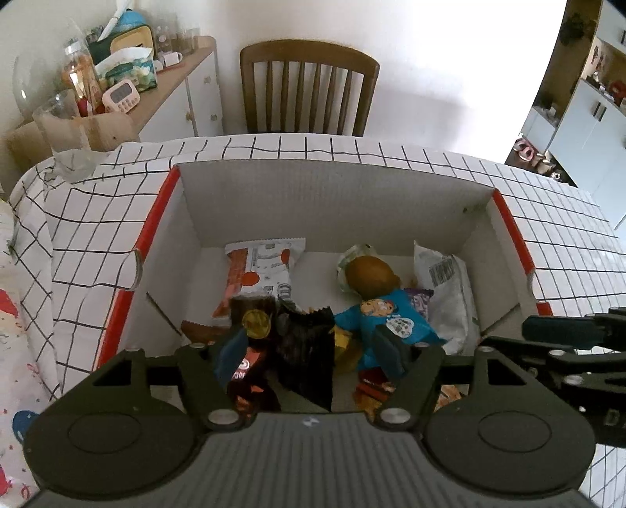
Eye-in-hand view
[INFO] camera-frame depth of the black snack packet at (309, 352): 16.9cm
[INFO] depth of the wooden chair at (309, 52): 75.2cm
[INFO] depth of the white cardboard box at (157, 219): 17.8cm
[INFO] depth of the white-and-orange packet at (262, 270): 23.3cm
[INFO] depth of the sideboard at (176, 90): 52.6cm
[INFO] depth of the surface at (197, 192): 22.6cm
